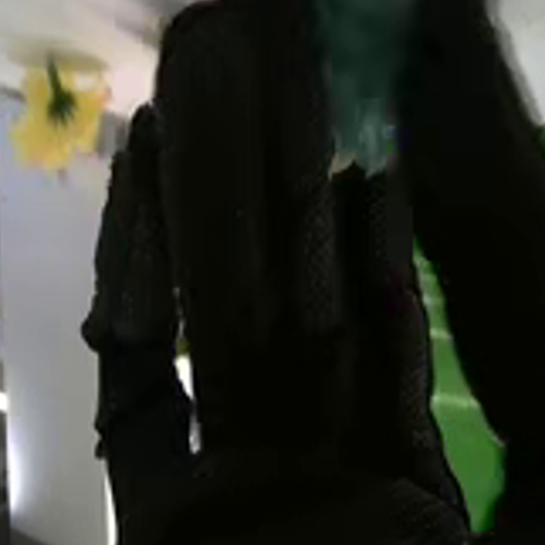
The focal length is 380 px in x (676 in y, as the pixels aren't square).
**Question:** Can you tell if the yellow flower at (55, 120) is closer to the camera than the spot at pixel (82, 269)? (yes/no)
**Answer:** yes

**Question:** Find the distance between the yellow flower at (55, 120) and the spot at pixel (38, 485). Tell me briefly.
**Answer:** Estimated: 3.78 meters.

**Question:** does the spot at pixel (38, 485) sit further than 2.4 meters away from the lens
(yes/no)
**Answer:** yes

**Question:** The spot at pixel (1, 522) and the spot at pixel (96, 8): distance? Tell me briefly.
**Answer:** 4.54 meters or so.

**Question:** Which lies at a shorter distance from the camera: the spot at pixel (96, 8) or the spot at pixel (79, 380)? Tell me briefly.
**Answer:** Going with the spot at pixel (96, 8).

